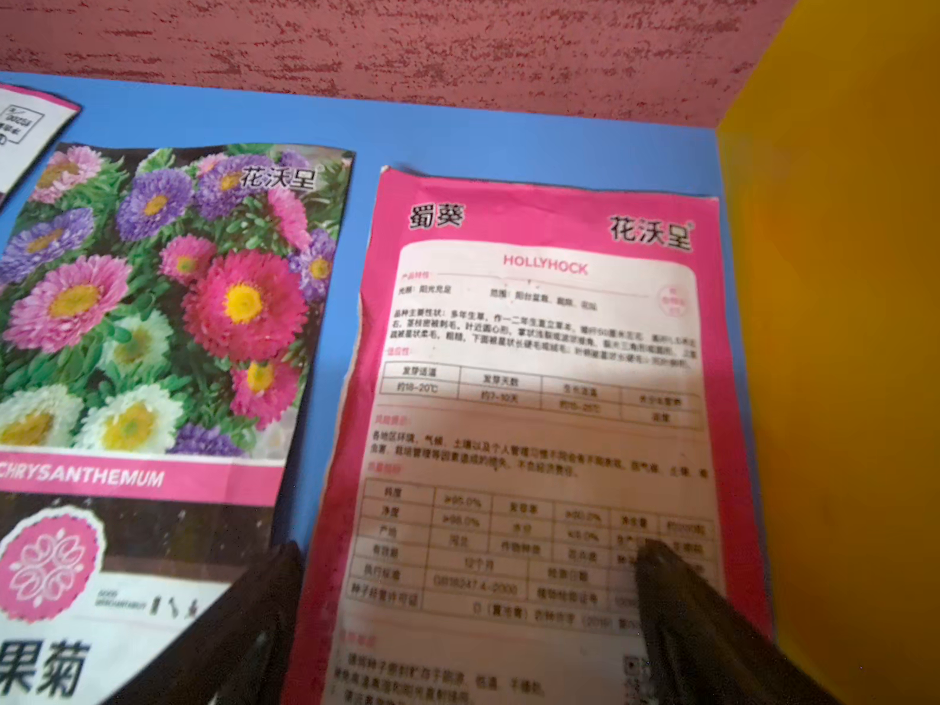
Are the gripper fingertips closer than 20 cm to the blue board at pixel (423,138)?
Yes

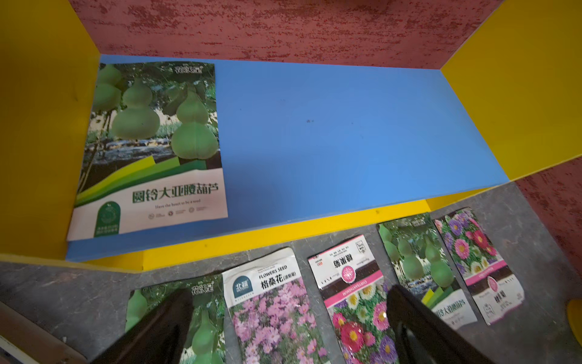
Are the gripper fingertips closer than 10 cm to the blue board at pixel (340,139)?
No

